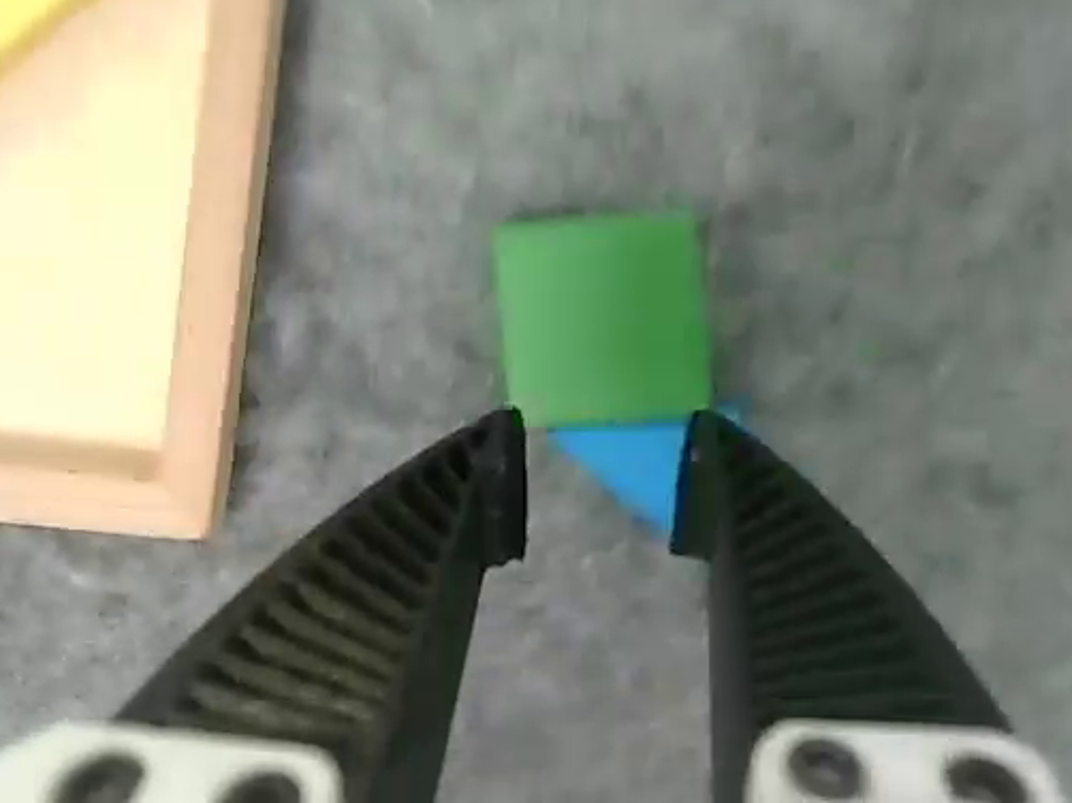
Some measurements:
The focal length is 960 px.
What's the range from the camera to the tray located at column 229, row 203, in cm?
16.3 centimetres

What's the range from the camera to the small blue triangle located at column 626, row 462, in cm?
17.1 centimetres

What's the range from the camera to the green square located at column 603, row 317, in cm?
16.8 centimetres

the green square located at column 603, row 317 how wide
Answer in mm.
36 millimetres

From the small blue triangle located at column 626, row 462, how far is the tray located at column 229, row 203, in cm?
8.1 centimetres

